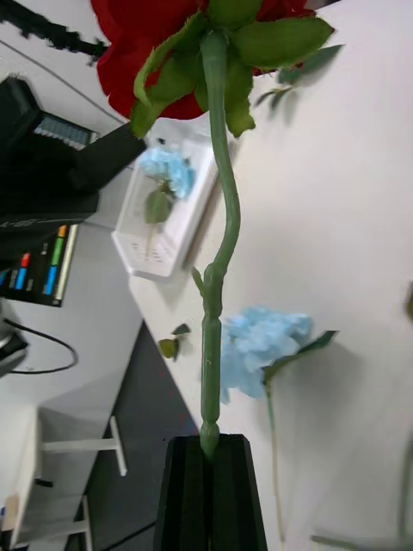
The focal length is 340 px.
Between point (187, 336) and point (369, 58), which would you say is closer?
point (369, 58)

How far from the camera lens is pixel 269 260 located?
53.3 centimetres

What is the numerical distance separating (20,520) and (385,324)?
10.720ft

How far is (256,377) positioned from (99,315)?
2481mm

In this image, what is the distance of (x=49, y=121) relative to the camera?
188.4 centimetres

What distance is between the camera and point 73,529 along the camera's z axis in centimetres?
327.0

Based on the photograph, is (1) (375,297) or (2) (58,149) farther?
(1) (375,297)

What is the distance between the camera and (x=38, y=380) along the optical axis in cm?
269.9

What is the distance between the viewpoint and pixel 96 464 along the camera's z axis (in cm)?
337.2

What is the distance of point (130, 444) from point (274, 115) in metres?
2.828

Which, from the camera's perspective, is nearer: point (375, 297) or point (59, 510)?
point (375, 297)

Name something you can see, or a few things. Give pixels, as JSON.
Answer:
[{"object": "red flower", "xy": [155, 52]}]

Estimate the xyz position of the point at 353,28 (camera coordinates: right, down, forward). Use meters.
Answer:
(0.210, -0.344, 0.465)

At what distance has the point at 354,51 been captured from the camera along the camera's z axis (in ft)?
1.495

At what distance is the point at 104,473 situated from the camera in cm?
314.6

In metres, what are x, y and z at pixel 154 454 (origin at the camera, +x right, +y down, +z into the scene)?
(-0.337, 1.258, 2.381)

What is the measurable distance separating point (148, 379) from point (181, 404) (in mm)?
567

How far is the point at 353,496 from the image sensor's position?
350mm
